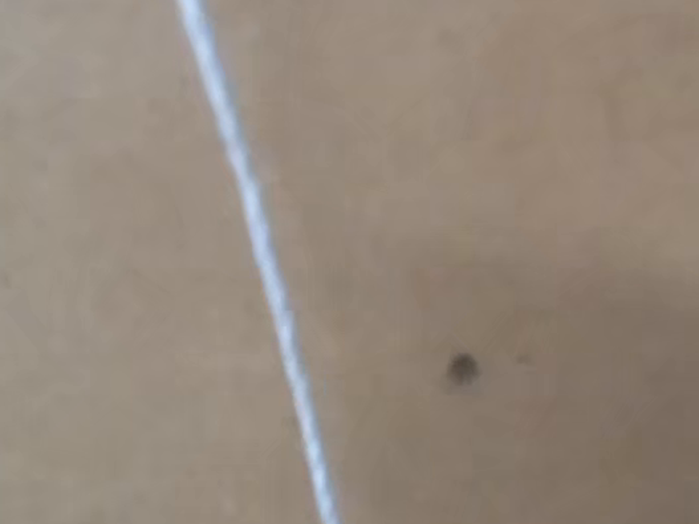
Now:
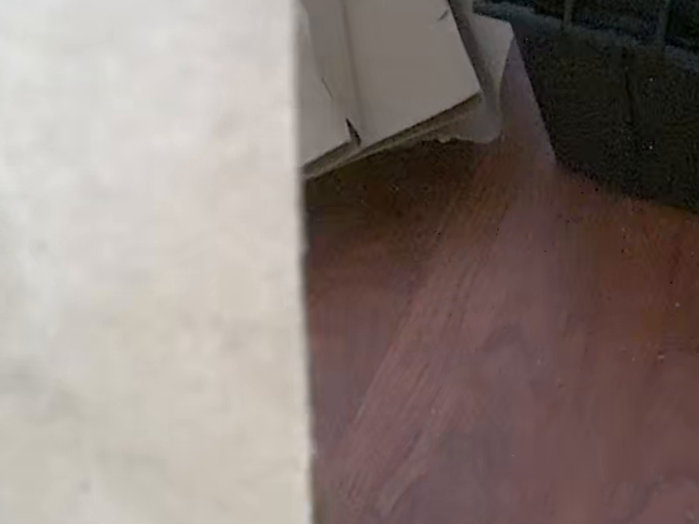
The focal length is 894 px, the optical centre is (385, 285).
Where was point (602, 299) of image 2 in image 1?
out of view
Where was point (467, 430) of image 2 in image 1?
out of view
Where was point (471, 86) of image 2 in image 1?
hidden
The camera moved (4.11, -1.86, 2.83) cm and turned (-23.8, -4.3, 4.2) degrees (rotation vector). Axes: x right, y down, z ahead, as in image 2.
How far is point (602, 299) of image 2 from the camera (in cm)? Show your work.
Same point in image 1: out of view, so can't triangulate
Depth: about 30.1 cm
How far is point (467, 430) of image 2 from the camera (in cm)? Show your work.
Same point in image 1: out of view, so can't triangulate
Depth: about 29.3 cm
